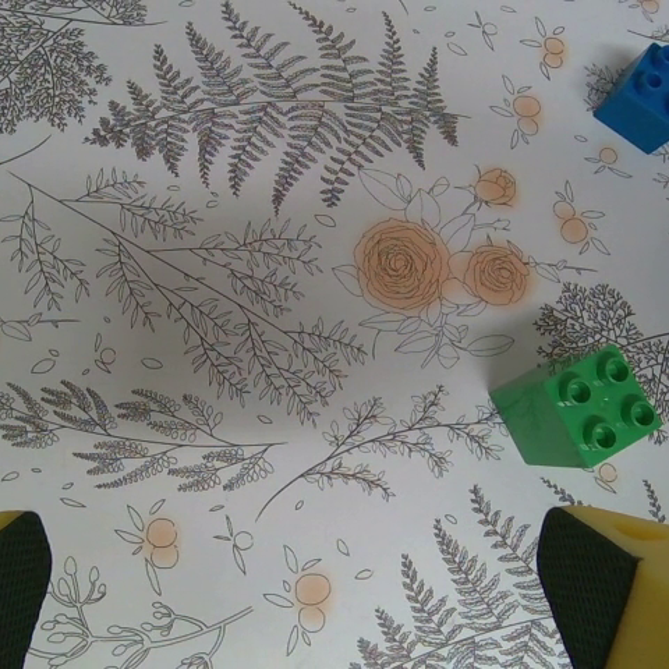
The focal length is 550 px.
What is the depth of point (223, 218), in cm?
21.9
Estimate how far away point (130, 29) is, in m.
0.232
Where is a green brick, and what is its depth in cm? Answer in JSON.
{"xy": [574, 414], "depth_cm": 17.7}
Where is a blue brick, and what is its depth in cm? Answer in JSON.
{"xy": [658, 94], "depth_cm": 22.9}
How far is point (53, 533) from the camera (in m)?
0.190
